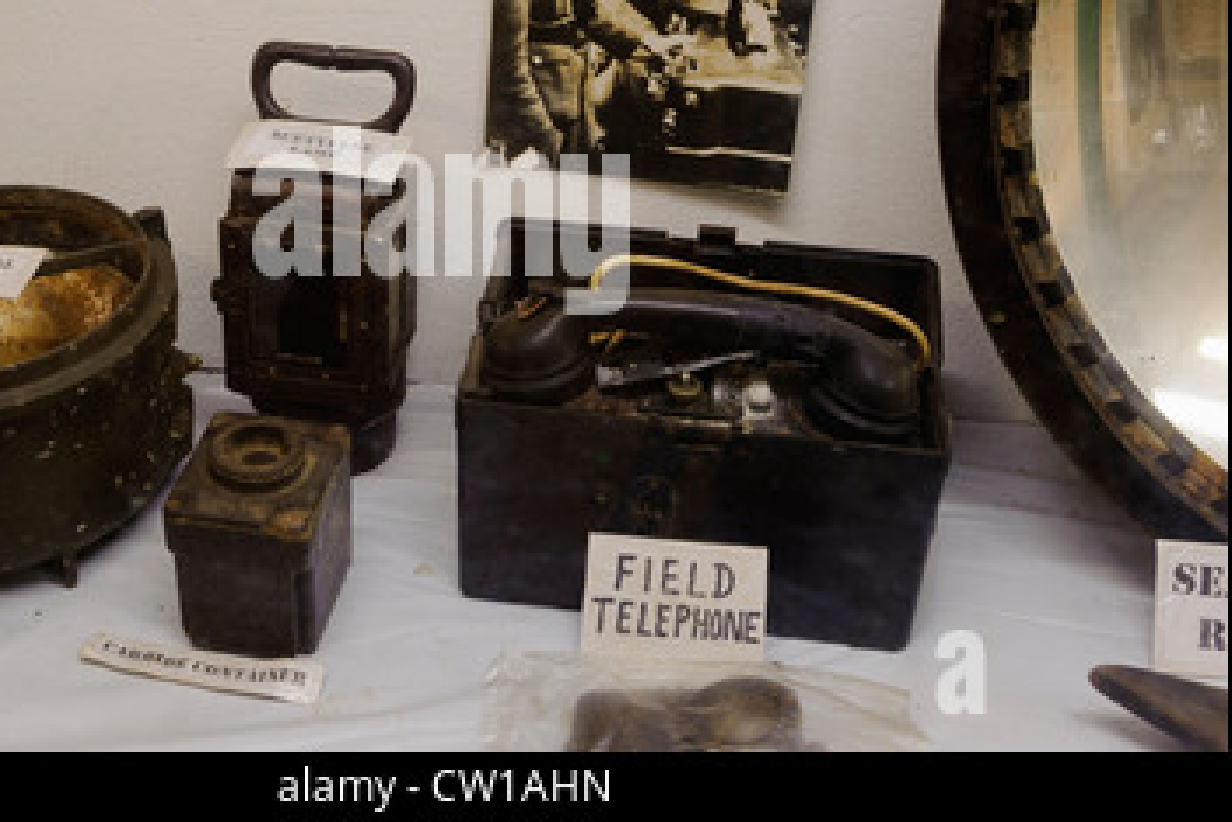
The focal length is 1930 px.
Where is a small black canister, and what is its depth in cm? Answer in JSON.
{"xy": [260, 533], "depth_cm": 99.7}
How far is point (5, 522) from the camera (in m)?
1.043
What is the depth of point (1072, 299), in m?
1.043
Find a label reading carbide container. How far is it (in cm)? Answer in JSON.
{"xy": [211, 669], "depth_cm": 102.8}
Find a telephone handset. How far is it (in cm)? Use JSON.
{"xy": [708, 337], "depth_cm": 103.4}
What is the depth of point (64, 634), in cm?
105.8
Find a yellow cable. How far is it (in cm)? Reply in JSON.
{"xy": [768, 288], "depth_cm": 112.2}
